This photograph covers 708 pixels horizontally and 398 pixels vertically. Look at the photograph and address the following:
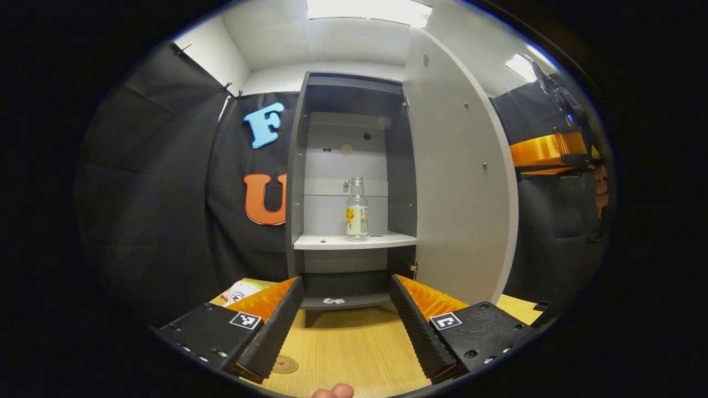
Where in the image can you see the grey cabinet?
[296,182]

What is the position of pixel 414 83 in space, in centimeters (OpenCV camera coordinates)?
(19.4, -41.7, 41.5)

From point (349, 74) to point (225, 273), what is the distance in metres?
1.238

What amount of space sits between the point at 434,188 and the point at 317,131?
21.33 inches

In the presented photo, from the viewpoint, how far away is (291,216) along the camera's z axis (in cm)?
38.6

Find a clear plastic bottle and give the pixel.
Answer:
(358, 209)

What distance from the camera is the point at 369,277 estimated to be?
23.78 inches

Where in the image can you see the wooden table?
[354,354]

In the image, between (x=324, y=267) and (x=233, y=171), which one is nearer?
(x=324, y=267)

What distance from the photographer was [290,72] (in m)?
1.224

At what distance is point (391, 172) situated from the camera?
0.673m

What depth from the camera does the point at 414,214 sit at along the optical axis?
0.494m

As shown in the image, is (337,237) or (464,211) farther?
(337,237)

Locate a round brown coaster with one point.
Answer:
[285, 364]

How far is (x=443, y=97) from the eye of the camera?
0.311m

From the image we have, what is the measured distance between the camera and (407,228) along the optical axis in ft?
1.756

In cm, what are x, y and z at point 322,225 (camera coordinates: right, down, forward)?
(-11.6, 11.1, 67.7)

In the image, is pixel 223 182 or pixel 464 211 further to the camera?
pixel 223 182

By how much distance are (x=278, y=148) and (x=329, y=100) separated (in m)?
0.451

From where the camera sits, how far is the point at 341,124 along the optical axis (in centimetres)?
70.3

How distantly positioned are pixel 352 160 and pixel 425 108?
1.258 ft
